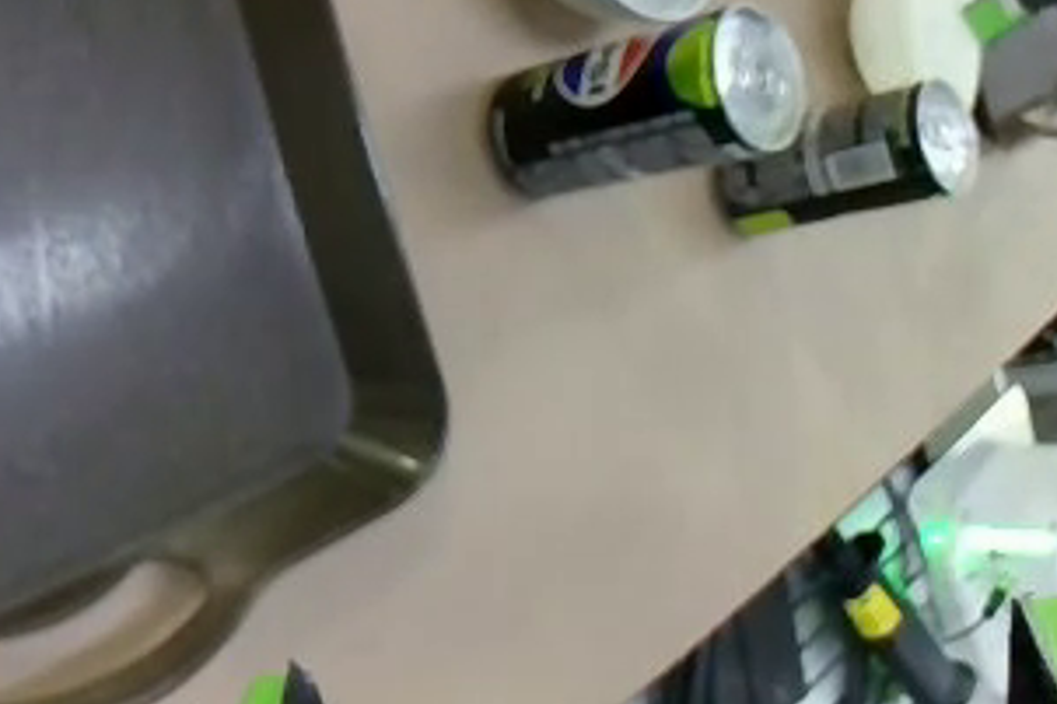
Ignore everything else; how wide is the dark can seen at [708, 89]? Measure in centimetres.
5.0cm

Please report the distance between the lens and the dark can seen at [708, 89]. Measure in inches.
17.2in

